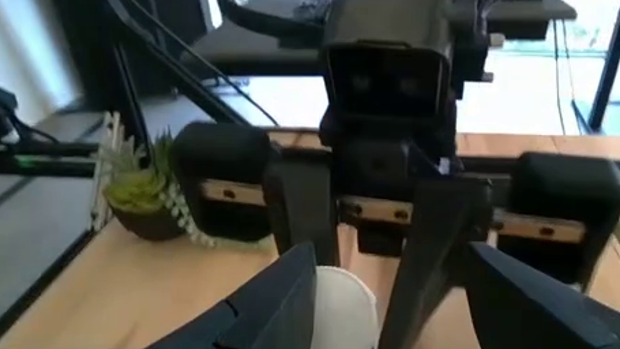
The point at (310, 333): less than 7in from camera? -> Yep.
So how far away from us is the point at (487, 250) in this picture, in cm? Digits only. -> 9.5
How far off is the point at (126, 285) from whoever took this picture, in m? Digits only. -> 0.484
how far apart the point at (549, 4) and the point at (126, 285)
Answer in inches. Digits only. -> 33.7
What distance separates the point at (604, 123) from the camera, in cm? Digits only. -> 241.1
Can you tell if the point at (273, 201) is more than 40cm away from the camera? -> Nope.
